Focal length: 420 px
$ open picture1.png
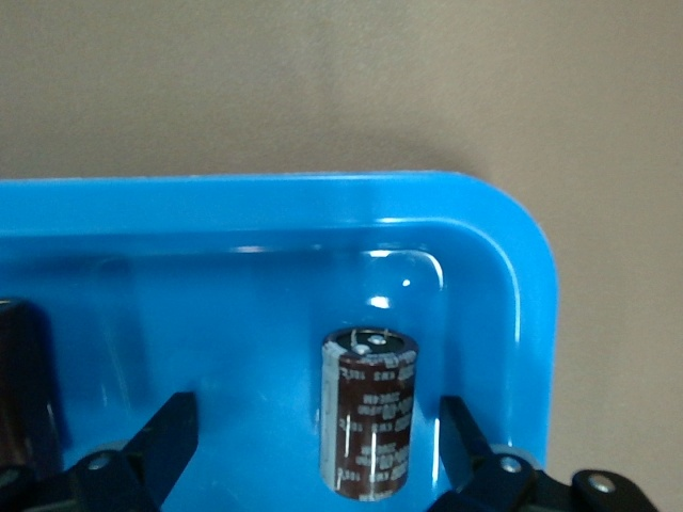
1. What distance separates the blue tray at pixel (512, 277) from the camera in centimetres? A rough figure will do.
11
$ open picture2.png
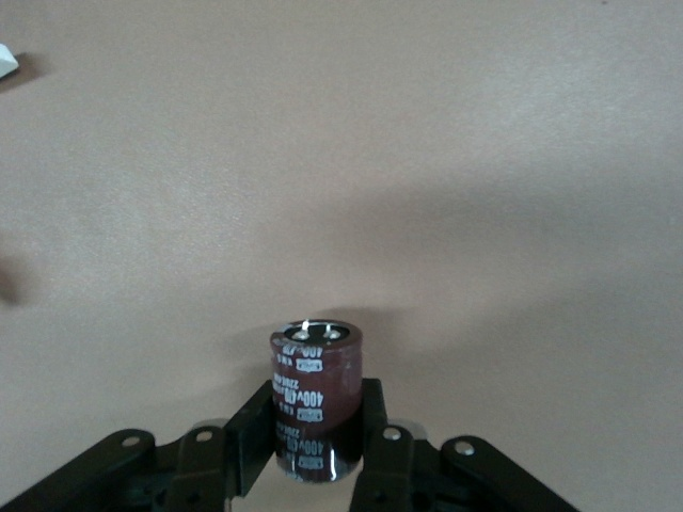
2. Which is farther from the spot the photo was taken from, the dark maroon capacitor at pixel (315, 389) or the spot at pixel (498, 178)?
spot at pixel (498, 178)
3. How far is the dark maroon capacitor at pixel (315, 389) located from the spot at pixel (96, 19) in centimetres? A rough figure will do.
16
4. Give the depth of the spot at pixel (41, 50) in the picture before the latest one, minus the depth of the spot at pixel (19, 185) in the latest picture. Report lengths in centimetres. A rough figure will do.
-4
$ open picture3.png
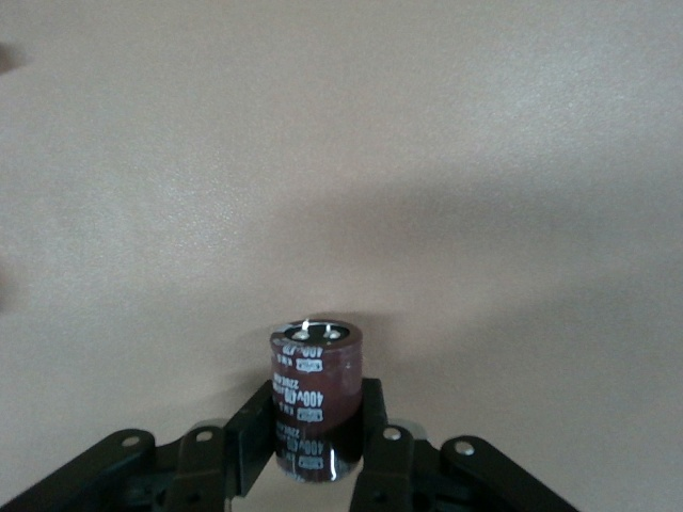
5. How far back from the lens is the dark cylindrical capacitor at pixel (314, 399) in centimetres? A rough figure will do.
12
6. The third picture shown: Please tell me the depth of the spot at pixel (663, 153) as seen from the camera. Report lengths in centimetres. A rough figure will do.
16
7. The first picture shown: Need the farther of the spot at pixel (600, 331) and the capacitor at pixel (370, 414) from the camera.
spot at pixel (600, 331)
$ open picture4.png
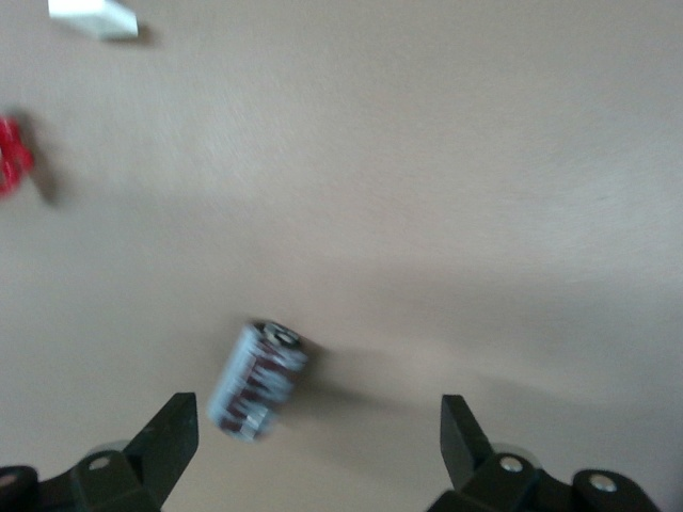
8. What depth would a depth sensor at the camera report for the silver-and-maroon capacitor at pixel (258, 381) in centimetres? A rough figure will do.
18
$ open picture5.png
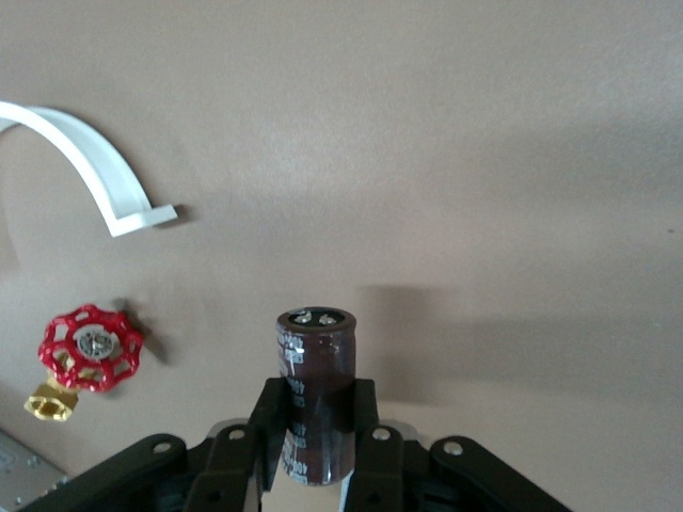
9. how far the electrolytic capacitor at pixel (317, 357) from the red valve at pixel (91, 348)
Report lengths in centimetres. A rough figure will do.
15
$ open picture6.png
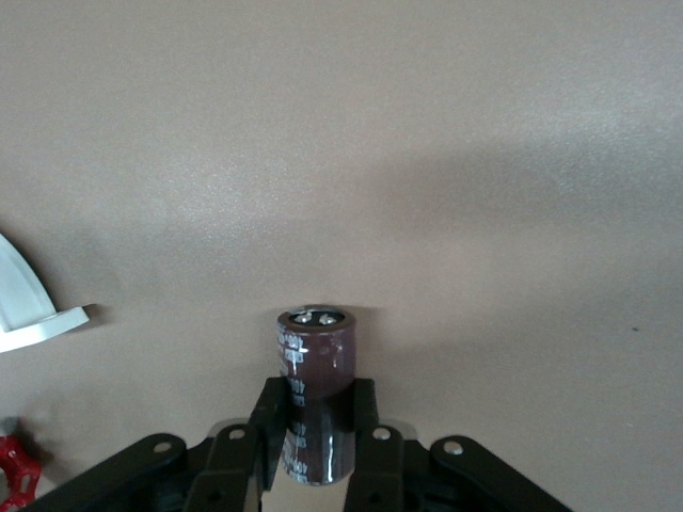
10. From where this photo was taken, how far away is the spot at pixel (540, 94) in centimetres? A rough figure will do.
15
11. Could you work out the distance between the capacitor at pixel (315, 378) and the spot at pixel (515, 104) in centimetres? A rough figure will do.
12
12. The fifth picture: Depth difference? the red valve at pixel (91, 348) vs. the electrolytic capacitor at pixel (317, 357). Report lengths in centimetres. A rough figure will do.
8
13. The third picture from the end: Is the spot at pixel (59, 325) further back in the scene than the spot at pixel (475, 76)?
yep
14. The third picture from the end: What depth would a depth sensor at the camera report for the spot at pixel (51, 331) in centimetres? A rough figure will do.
22
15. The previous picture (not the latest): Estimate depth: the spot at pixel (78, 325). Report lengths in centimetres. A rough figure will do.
22
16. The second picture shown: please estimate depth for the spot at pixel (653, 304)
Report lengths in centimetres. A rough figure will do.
17
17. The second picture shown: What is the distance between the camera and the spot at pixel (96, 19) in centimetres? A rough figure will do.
16
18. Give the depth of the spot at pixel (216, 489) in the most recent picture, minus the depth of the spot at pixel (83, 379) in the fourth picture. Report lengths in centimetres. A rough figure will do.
-13
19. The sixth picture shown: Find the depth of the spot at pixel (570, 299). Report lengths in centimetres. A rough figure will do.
16
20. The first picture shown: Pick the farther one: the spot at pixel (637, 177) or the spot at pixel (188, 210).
spot at pixel (637, 177)
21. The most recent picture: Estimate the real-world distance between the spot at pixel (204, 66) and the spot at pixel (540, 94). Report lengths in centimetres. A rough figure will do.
13
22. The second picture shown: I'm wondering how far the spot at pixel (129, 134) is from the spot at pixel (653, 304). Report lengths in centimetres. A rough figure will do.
23
